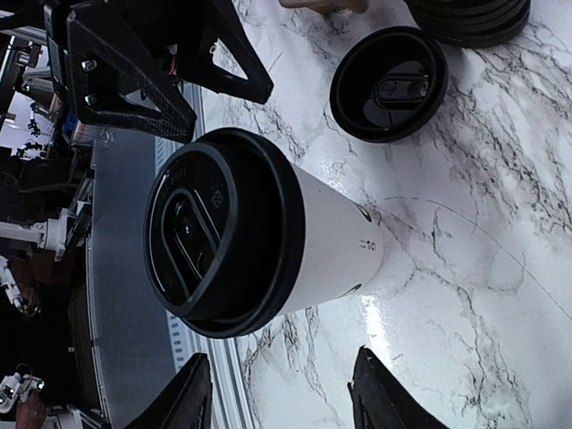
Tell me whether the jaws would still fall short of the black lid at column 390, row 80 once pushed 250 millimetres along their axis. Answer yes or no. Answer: No
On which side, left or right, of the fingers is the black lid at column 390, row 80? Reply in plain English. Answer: The answer is right.
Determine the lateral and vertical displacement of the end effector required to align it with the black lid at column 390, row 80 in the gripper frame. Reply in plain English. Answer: It's 80 millimetres to the right and 86 millimetres up in the gripper's frame.
